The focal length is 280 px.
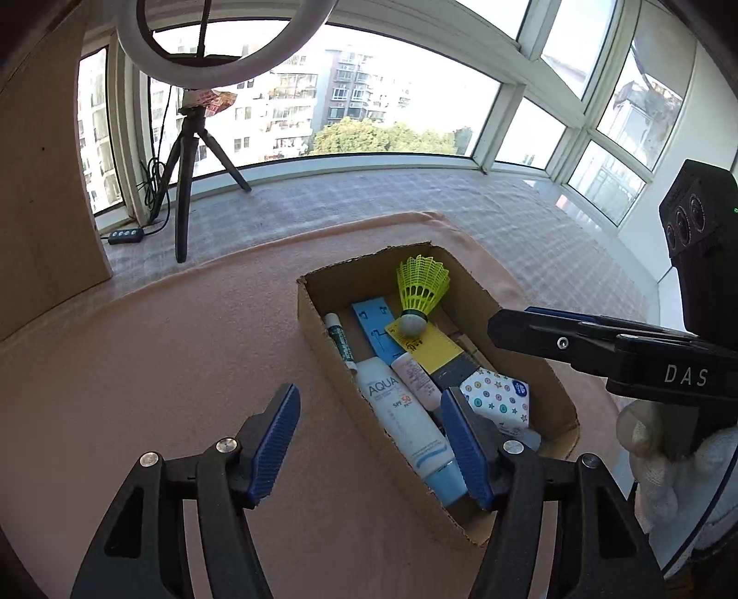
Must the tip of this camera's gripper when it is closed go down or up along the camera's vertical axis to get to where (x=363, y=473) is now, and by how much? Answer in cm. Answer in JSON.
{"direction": "down", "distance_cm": 9.7}

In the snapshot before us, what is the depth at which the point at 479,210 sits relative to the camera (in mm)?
567

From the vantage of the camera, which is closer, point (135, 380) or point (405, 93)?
point (135, 380)

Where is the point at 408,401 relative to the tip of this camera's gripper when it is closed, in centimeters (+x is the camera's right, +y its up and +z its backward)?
(3.2, -3.8, -9.8)

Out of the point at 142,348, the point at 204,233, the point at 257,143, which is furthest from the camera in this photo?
the point at 257,143

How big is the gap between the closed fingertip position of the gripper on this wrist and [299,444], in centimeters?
12.6

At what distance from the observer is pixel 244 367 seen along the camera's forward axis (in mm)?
243

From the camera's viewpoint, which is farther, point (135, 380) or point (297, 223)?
point (297, 223)

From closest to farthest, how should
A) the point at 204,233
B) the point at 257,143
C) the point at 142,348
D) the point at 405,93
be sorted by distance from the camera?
the point at 142,348 → the point at 204,233 → the point at 257,143 → the point at 405,93

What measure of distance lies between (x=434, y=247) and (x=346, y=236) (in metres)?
0.14

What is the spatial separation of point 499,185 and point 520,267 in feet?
1.39

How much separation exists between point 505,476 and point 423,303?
0.23 metres

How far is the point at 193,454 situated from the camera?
0.598 feet

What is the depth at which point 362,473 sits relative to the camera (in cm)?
20.8

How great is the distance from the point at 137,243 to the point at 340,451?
0.40 m

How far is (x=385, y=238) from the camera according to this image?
406 mm

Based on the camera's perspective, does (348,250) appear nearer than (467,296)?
No

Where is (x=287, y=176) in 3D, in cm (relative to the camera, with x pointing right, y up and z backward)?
(-15.3, 25.4, -46.5)

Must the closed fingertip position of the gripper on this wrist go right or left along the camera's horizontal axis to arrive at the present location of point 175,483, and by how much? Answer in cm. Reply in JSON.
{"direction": "left", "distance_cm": 5.5}

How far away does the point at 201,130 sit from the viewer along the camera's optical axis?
0.25 meters

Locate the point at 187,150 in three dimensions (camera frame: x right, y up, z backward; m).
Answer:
(-0.220, 0.197, -0.248)

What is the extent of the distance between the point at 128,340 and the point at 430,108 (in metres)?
0.74

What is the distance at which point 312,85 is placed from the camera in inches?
14.92

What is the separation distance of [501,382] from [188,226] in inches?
17.84

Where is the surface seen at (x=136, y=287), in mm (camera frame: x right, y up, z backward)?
(-292, 33, -264)

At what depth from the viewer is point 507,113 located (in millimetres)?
601

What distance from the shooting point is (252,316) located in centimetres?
27.8
